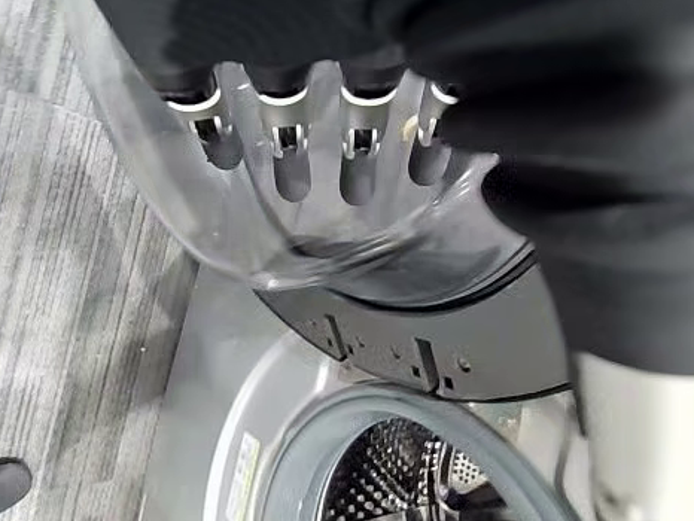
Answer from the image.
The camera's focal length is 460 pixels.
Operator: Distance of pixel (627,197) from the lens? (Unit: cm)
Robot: 4.9 cm.
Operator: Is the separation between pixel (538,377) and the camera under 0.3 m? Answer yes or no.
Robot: Yes.
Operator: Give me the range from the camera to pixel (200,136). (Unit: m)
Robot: 0.153 m.
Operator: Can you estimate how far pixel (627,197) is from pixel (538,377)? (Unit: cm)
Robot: 20.3 cm.
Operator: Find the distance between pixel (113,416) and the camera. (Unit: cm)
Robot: 61.4 cm.
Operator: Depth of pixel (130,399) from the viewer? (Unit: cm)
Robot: 60.8 cm.
